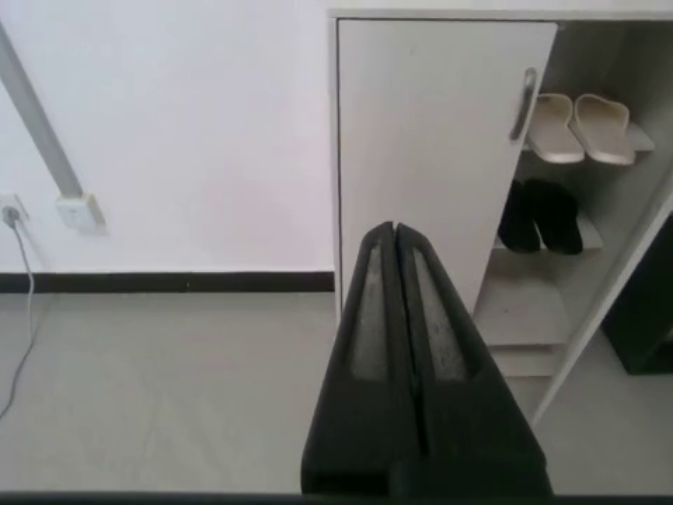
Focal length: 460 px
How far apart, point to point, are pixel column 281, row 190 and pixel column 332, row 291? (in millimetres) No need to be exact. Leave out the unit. 331
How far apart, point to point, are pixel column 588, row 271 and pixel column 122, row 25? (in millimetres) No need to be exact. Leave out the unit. 980
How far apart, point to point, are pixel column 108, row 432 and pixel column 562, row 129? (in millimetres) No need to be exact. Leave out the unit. 1059
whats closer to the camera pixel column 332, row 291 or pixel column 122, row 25 pixel column 122, row 25
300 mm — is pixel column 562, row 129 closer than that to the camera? Nope
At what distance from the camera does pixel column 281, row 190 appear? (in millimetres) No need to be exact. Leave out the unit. 1029
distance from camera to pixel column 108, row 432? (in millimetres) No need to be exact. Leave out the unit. 991
